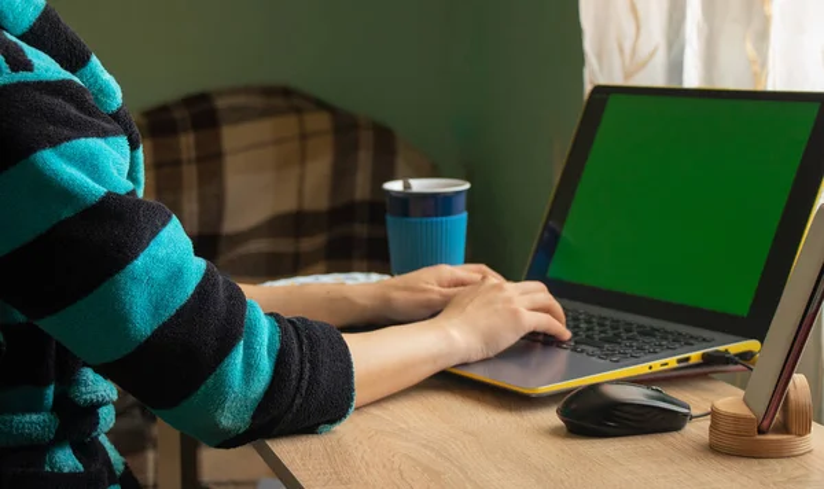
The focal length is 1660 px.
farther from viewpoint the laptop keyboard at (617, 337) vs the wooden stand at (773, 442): The laptop keyboard.
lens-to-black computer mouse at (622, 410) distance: 1.3 meters.
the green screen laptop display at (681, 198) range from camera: 1.6 meters.
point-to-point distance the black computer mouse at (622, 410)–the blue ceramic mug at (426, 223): 0.5 meters.
